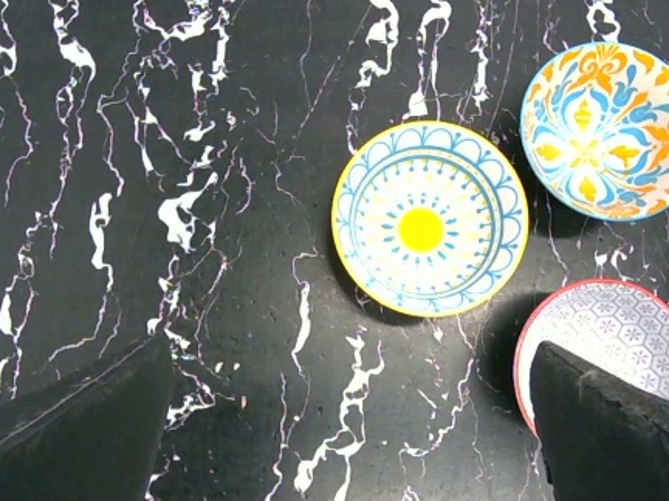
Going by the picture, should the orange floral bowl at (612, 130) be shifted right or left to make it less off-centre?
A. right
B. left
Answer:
B
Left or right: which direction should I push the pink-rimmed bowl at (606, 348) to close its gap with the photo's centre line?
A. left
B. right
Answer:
A
